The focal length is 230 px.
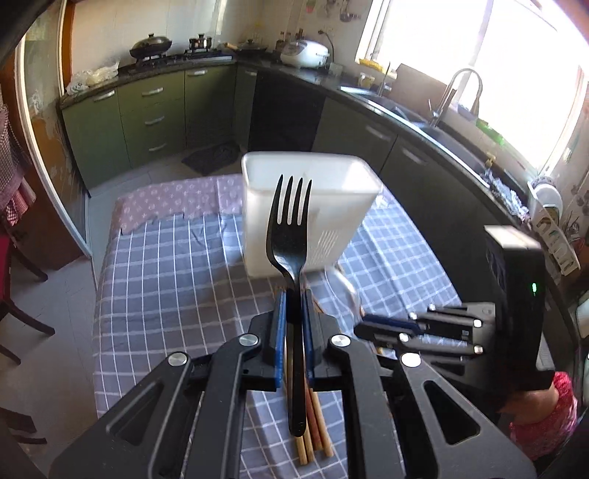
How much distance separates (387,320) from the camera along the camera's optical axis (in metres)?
0.163

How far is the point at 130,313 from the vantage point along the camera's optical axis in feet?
0.761

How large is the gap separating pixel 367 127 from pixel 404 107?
471 millimetres

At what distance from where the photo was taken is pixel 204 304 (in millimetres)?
267

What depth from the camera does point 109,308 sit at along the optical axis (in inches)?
8.86

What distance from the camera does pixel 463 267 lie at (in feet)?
2.314

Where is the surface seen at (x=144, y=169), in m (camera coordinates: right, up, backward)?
(-1.129, 0.551, -1.399)

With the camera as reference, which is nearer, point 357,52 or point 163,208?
point 163,208

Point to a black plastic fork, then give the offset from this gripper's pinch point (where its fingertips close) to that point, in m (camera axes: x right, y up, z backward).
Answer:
(288, 244), offset (-0.002, 0.033, -0.002)

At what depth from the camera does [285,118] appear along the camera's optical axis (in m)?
1.166

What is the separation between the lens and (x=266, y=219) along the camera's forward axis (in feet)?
0.693

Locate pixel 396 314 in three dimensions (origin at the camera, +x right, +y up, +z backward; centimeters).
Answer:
(15.7, -11.1, -30.5)

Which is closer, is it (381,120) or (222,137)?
(381,120)

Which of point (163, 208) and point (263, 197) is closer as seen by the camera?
point (263, 197)

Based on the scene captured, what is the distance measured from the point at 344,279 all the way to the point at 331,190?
0.170 metres

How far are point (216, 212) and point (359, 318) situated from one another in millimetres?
280

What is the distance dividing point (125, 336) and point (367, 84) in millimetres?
1526

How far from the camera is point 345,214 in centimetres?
23.4
